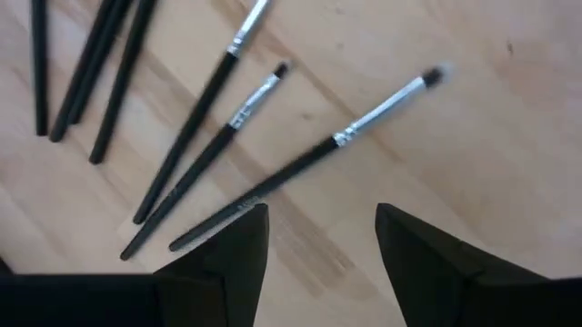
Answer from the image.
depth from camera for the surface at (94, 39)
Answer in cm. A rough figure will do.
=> Around 15 cm.
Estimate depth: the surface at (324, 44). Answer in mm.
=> Around 123 mm.
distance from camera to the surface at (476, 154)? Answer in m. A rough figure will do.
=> Around 0.11 m.
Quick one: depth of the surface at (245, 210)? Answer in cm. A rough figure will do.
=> Around 14 cm.
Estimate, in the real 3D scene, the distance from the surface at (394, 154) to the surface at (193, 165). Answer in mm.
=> Around 95 mm.
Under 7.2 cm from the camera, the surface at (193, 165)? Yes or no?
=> No.
